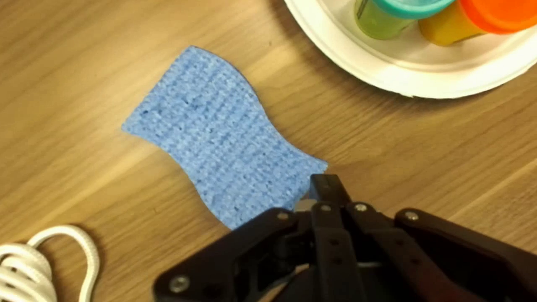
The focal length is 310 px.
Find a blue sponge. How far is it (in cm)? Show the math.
Position in the image: (200, 116)
Endpoints: (190, 180), (260, 105)
Span in pixels = √((260 − 190)² + (180 − 105)²) = 103 px
Physical span ≈ 6.2 cm
Distance = focal length × physical span ÷ span in pixels = 310 × 6.2 ÷ 103 = 18.7 cm
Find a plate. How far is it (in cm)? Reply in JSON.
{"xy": [411, 67], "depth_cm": 19.1}
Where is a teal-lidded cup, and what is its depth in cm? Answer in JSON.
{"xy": [383, 16], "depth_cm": 16.3}
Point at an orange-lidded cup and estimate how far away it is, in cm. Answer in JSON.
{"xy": [472, 18], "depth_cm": 15.7}
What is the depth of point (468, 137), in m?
0.214
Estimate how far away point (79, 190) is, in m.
0.197
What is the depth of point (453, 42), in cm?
19.7
